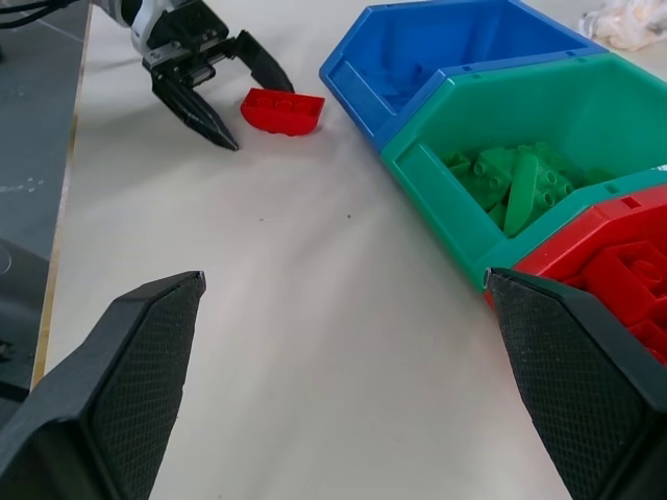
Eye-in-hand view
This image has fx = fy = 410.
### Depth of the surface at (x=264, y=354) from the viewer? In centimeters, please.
That's 22cm.

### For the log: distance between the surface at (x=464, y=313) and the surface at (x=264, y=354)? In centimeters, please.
My estimate is 11cm.

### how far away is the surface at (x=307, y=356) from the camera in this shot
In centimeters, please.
That's 22cm.

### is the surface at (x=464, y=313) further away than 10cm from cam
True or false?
True.

